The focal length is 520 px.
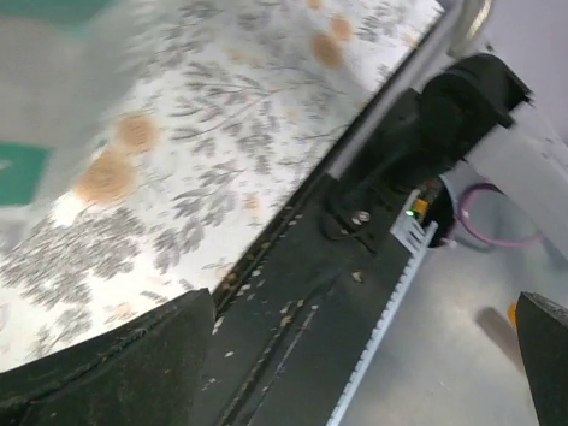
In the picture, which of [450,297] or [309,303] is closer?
[309,303]

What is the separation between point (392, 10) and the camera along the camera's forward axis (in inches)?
23.73

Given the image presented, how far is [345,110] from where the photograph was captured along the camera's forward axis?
51.4 cm

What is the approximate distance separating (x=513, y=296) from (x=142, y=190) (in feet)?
1.40

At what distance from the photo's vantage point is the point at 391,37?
0.59 meters

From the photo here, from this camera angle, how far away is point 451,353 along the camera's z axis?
0.49 m

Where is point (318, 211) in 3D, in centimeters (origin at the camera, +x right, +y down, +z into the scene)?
(3.1, -0.1, 45.5)

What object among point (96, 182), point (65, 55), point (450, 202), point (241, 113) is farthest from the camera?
point (450, 202)

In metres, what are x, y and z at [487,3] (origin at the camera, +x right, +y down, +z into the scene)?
(0.104, -0.107, 0.254)

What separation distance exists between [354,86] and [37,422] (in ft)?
1.61

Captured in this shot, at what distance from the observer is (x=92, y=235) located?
355mm

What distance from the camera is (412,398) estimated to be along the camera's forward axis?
1.479 feet

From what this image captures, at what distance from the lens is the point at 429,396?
1.514 feet

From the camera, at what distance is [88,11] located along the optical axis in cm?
15.6

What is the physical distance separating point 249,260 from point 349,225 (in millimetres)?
102

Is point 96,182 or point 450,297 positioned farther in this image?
point 450,297

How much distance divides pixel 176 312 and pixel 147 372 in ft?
0.07

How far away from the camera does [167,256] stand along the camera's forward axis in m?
0.38

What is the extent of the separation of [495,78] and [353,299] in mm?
218

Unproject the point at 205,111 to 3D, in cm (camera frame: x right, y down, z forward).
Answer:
(-6.0, -8.0, 42.7)

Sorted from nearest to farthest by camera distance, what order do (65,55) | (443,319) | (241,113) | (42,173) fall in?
(65,55) < (42,173) < (241,113) < (443,319)

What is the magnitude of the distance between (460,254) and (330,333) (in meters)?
0.20

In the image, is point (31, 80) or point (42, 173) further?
point (42, 173)
